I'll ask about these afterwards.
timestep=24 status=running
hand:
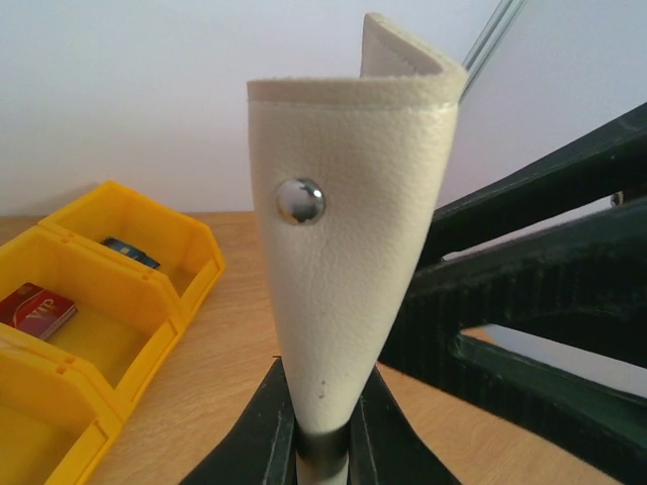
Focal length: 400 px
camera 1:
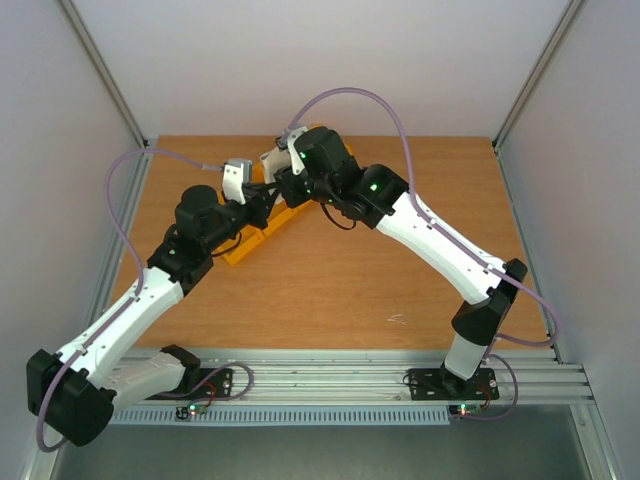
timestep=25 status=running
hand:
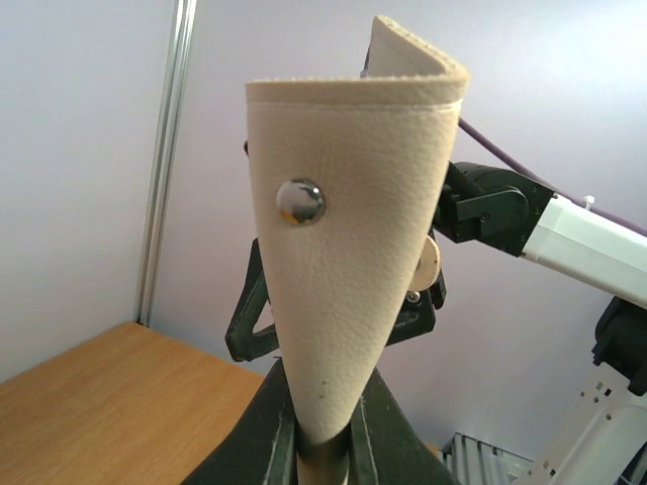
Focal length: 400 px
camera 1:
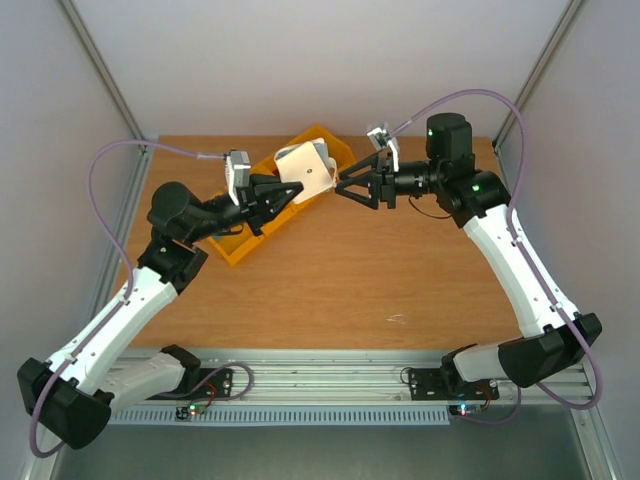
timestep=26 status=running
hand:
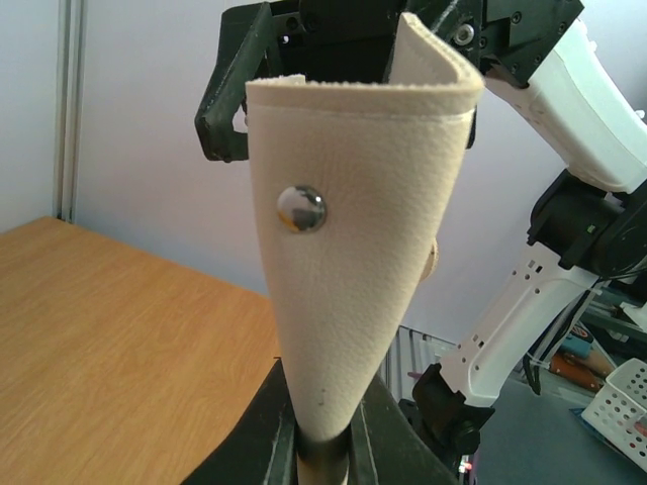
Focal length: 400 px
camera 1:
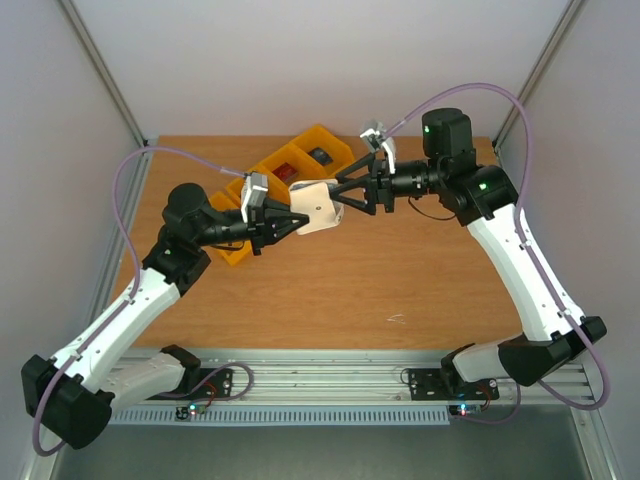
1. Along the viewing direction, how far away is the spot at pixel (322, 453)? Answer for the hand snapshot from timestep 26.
2.8 inches.
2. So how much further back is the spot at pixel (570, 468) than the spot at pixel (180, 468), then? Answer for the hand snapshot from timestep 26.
6.8 inches.
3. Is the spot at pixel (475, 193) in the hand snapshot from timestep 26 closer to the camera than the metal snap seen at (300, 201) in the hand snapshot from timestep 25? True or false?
False.
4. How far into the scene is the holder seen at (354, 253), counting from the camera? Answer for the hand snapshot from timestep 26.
2.0 inches.
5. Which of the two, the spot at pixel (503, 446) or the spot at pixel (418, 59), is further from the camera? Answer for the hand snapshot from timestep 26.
The spot at pixel (503, 446).
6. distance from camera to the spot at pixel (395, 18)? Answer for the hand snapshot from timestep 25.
26.0 inches.
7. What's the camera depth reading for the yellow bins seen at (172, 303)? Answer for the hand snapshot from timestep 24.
16.4 inches.
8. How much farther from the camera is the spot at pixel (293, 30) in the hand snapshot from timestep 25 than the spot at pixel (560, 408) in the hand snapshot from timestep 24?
25.3 inches.
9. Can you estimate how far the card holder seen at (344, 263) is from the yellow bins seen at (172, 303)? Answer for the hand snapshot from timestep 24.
15.9 inches.
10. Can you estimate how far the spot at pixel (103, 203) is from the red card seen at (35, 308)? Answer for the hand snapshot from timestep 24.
5.7 inches.
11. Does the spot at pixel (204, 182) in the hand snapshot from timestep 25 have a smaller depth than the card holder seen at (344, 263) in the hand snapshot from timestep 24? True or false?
False.
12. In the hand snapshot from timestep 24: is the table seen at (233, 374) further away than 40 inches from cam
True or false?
False.
